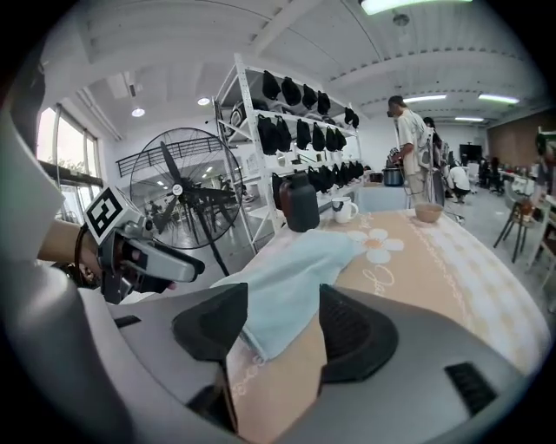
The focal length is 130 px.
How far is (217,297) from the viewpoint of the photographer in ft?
0.211

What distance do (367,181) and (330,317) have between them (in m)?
2.154

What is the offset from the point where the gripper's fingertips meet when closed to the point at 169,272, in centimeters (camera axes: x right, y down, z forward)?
(-13.5, 1.4, 2.5)

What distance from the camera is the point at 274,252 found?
1.301 ft

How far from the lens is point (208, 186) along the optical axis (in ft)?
2.469

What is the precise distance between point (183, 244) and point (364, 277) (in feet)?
3.178

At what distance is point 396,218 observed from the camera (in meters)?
0.400

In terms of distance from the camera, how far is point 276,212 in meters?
0.940

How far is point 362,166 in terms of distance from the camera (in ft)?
5.535

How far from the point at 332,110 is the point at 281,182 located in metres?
1.627

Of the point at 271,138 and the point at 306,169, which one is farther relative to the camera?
the point at 306,169

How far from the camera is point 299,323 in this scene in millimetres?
176

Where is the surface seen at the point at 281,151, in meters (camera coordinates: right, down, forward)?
(-0.001, -0.524, 0.926)

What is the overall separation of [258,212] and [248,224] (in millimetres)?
189

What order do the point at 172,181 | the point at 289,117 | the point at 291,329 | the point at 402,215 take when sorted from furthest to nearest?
the point at 289,117 → the point at 172,181 → the point at 402,215 → the point at 291,329

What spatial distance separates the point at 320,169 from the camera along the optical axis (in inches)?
45.96

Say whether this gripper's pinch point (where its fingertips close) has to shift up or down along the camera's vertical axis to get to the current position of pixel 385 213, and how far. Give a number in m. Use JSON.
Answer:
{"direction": "up", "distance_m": 0.080}

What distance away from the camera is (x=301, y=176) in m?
0.443

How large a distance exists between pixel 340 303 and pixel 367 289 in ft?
0.666

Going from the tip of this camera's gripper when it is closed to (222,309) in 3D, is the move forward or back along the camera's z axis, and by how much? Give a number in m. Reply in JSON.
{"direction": "back", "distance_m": 0.045}

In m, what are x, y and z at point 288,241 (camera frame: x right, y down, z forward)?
(0.027, 0.073, 0.445)

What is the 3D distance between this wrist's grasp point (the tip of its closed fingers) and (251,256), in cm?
154.8

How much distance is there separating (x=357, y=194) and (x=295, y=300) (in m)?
1.670

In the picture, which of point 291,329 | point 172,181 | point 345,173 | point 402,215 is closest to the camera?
point 291,329

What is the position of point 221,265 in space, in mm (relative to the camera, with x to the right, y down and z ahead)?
(-475, 361, 956)

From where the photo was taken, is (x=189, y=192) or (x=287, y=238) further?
(x=189, y=192)
